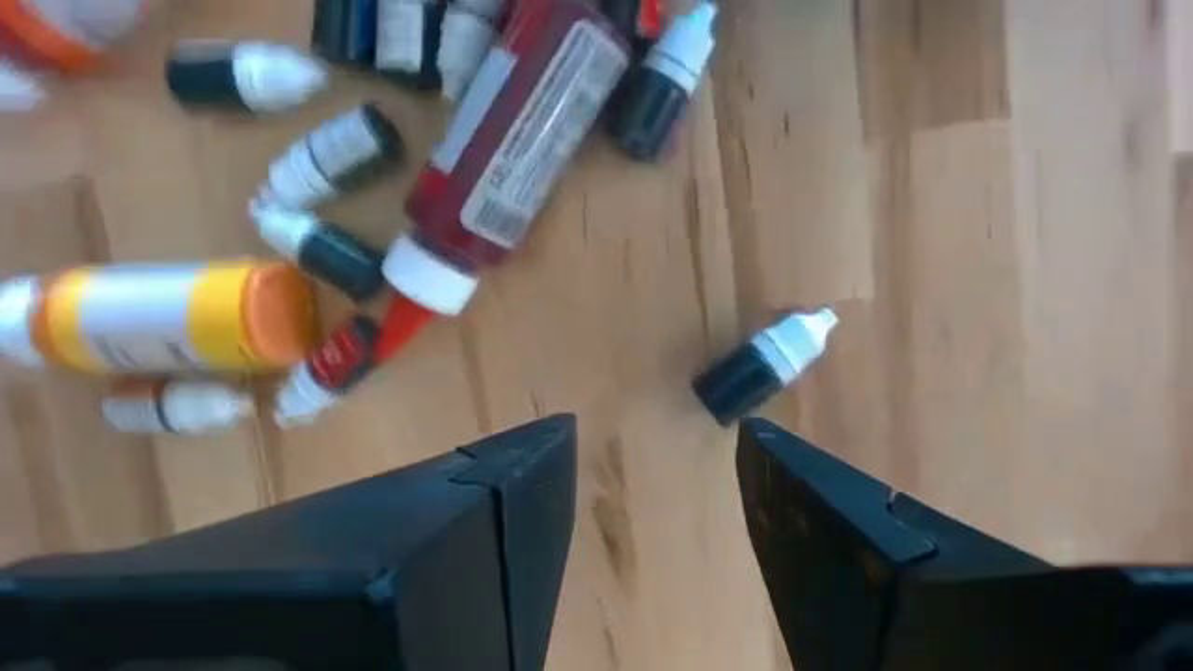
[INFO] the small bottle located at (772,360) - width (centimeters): 1.7
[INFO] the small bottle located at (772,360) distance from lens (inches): 7.2
